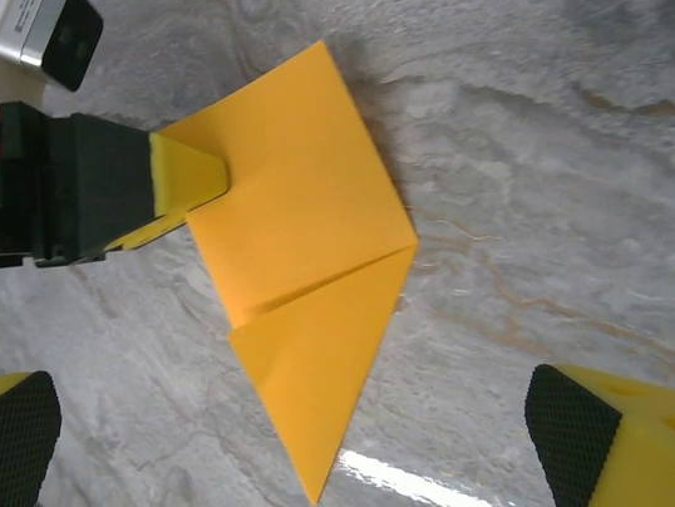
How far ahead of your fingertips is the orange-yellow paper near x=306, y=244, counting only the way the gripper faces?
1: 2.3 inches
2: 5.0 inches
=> 2
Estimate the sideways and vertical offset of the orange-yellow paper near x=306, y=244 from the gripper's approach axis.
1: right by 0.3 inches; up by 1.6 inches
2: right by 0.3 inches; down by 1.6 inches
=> 2
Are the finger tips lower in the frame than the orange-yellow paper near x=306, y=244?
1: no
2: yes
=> 2
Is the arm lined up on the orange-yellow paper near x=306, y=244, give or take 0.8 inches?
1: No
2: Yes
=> 1
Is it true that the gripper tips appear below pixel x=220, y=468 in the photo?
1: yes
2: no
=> 2
